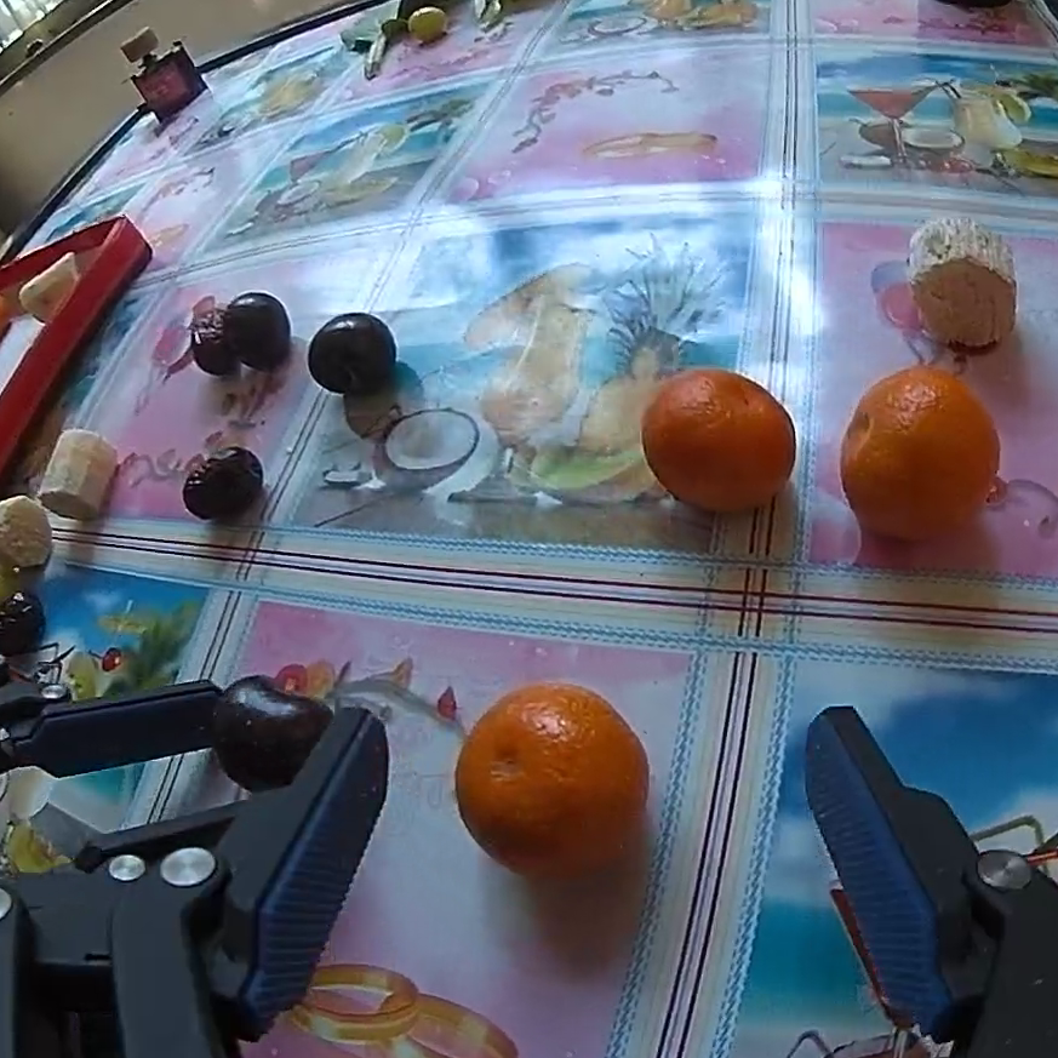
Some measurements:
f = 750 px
Question: If this photo were flipped vertically, which side of the small dark fruit at pixel (268, 731) would the orange at pixel (550, 775) appear on, right or left?
Answer: right

Question: A bar sliding in from the right side of the image would reach which one last, the orange at pixel (550, 775) or the small dark fruit at pixel (268, 731)?
Answer: the small dark fruit

